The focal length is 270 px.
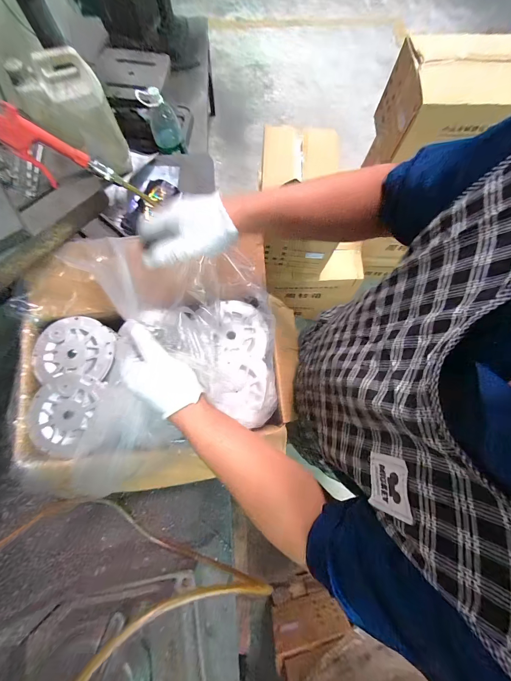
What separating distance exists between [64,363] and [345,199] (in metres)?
0.518

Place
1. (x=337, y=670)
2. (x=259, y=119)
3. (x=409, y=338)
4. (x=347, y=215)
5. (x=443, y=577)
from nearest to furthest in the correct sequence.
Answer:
(x=443, y=577) < (x=409, y=338) < (x=347, y=215) < (x=337, y=670) < (x=259, y=119)

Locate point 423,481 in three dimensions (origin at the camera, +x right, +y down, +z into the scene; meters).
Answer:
(0.119, 0.100, 0.191)

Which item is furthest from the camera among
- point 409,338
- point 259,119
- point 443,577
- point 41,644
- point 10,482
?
point 259,119

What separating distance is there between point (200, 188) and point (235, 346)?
646 mm

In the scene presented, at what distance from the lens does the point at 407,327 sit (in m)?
0.233

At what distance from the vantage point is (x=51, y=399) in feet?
1.503

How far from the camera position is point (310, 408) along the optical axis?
38.4cm

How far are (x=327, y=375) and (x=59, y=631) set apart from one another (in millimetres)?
678

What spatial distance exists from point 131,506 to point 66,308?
444mm

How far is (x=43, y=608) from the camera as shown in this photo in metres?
0.525

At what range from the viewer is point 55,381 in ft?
1.523

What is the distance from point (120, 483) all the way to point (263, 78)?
96.51 inches

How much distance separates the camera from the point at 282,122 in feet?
5.812

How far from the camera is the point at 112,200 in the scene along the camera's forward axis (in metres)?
0.763

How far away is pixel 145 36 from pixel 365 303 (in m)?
1.896

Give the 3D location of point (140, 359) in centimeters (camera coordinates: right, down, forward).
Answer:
(-13.1, 2.2, 30.9)

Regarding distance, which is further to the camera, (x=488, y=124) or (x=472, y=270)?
(x=488, y=124)

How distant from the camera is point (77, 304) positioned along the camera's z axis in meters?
0.493

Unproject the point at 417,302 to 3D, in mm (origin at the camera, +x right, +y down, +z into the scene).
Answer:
(139, -33, 233)

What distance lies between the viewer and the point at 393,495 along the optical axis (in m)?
0.210

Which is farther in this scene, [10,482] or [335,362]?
[10,482]
